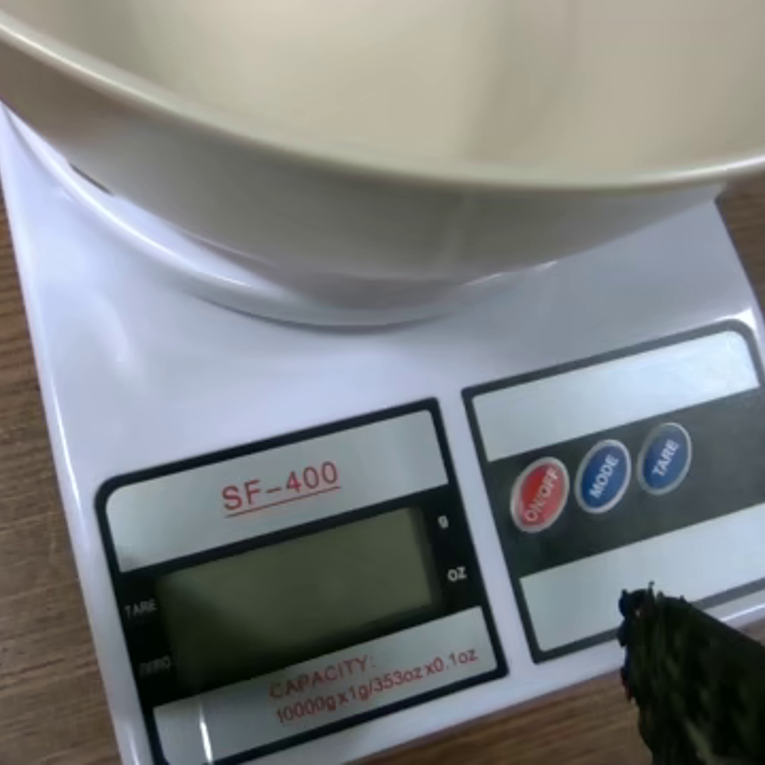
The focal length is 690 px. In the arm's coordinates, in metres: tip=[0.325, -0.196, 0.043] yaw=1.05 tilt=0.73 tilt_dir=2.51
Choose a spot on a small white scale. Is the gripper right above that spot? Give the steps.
Small white scale: at (377, 502)
Going straight down, the gripper lands at: (295, 613)
Error right in the image ≈ 0.015 m
Error up in the image ≈ 0.020 m
Image right, in the arm's axes = (cos(yaw), sin(yaw)) = (cos(1.05), sin(1.05)) = (0.498, 0.867)
Image up, in the arm's axes = (-sin(yaw), cos(yaw)) = (-0.867, 0.498)
Move = error right × image right + error up × image up = 0.015 × (0.498, 0.867) + 0.020 × (-0.867, 0.498) = (-0.010, 0.023) m
Goal = tip + move = (0.325, -0.196) + (-0.010, 0.023) = (0.315, -0.173) m
Length of the move = √((-0.010)² + 0.023²) = 0.025 m
Lined up (within 0.02 m)? 0.025 ≥ 0.02, so no
